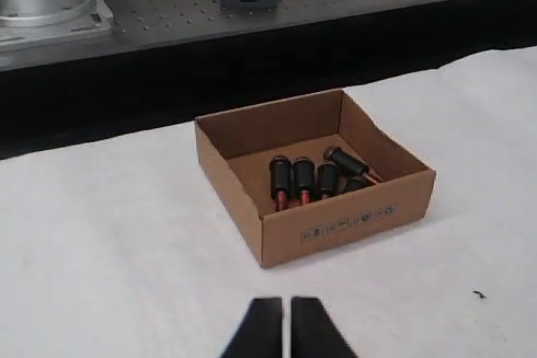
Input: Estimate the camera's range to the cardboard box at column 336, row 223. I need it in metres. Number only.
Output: 0.397
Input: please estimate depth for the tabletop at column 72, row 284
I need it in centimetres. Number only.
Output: 38.3
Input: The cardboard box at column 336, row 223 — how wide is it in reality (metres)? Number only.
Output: 0.155
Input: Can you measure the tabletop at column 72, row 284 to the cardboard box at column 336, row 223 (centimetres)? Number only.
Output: 19.3
